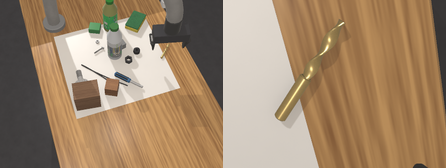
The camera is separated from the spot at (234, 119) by 0.197 metres.
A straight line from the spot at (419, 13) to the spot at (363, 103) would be 0.068 metres long.
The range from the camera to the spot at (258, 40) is 0.181 metres.
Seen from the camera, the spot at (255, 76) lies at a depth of 0.189 metres.
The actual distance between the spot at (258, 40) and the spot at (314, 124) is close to 0.069 metres.
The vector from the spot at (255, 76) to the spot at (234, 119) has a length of 0.034 metres.
